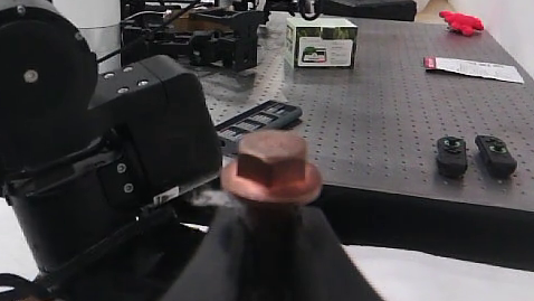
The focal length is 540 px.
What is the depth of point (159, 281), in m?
0.289
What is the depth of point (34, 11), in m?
0.255
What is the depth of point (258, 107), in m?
0.912
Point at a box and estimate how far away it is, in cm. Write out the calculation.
Position in the image: (323, 43)
Endpoints: (286, 42), (355, 42)
Size in pixels = 355 - 286 = 69 px
Physical size: about 15.6 cm
Depth = focal length * physical size / size in pixels = 540 * 15.6 / 69 = 122.1 cm
